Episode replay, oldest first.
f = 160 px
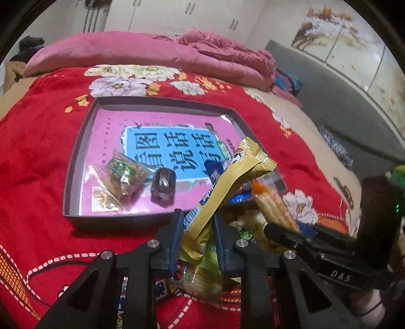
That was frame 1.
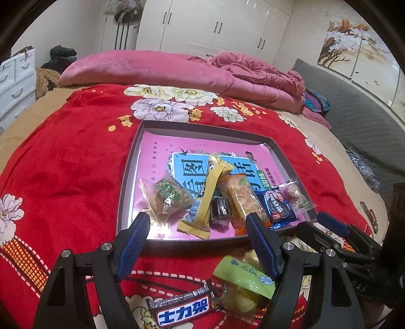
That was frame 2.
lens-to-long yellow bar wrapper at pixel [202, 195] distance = 0.186 metres
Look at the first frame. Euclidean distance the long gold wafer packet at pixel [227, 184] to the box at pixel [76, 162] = 0.174 metres
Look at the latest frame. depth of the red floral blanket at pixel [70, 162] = 0.194 metres
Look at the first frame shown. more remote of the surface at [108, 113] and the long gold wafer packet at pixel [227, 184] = The surface at [108, 113]
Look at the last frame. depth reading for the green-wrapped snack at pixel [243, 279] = 0.132 metres
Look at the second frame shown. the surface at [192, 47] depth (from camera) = 1.834 metres
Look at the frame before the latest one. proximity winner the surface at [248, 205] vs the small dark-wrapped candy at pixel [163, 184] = The small dark-wrapped candy at pixel [163, 184]
